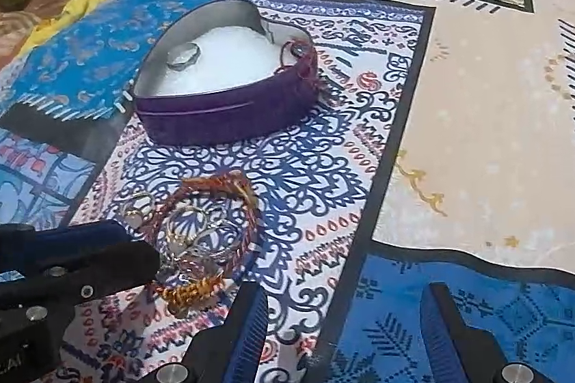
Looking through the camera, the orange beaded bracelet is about 0.199 metres away.
